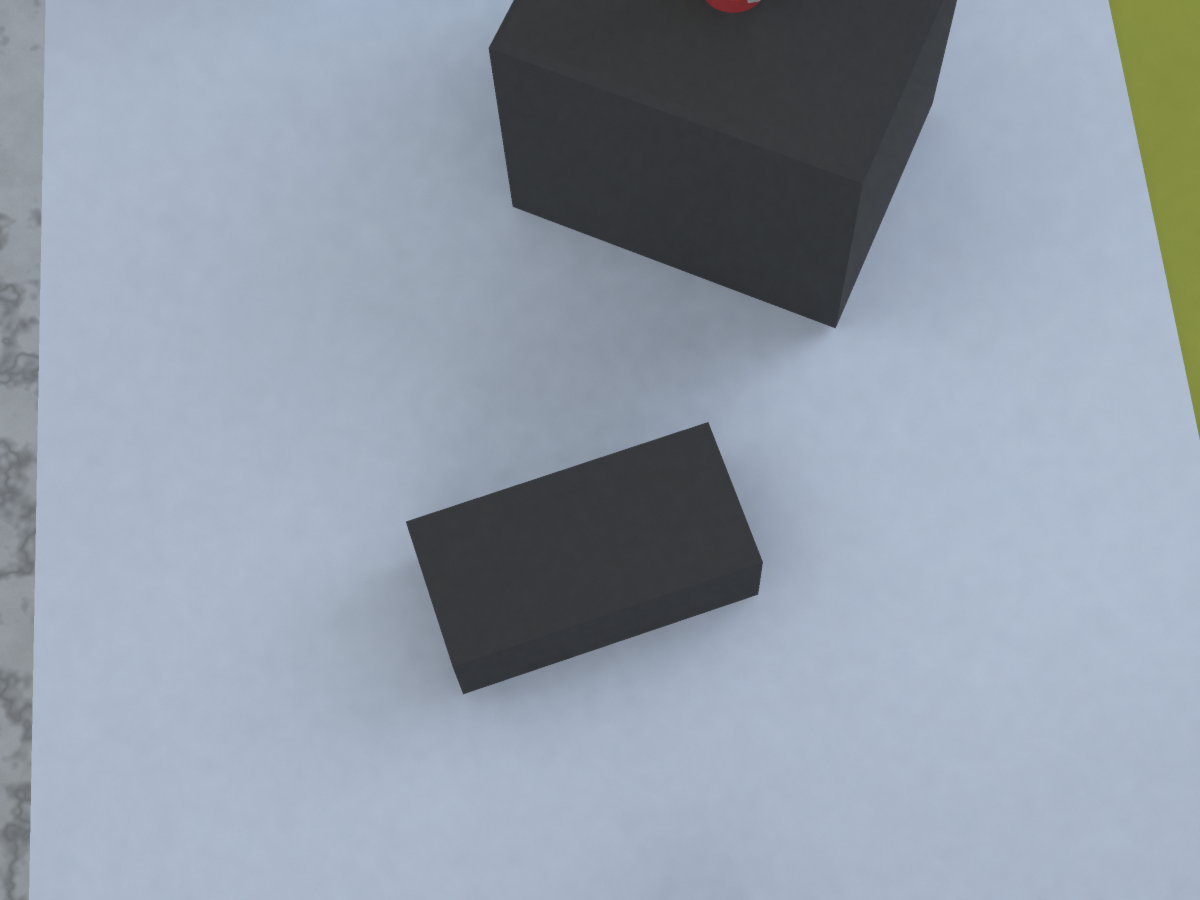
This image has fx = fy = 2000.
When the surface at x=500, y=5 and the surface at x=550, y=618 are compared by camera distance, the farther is the surface at x=500, y=5.
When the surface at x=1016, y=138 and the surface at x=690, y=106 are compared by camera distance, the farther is the surface at x=1016, y=138.
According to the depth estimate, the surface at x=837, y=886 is 48 cm from the camera.
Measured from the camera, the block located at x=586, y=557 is 48 cm away.
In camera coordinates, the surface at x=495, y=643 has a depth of 47 cm.
